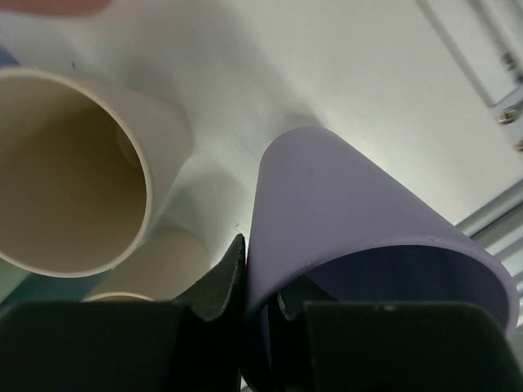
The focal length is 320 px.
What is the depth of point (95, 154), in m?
0.220
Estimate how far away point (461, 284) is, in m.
0.109
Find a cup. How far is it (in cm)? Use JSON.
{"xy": [95, 151], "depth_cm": 22.1}
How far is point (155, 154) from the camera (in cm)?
13.3
